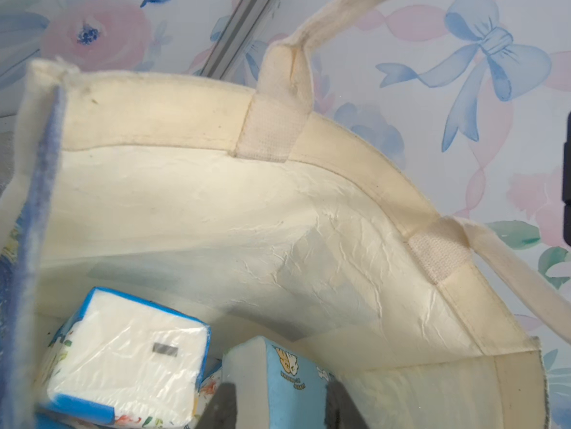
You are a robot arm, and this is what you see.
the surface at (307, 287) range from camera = 26.7 cm
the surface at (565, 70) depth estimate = 38.1 cm
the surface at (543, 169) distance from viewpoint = 42.9 cm
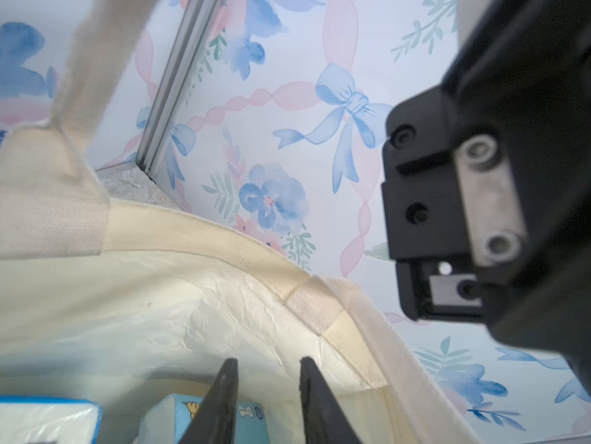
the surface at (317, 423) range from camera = 6.6 cm
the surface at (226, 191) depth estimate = 54.1 cm
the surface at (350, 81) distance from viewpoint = 39.2 cm
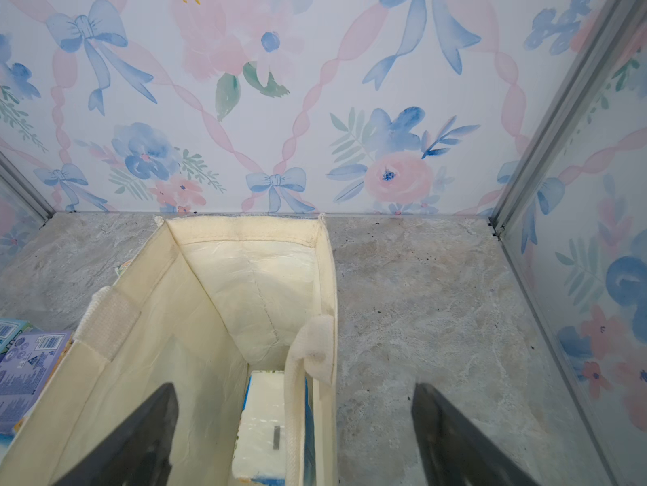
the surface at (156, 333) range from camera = 23.4 cm
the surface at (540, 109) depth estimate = 50.8 cm
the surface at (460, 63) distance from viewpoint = 46.3 cm
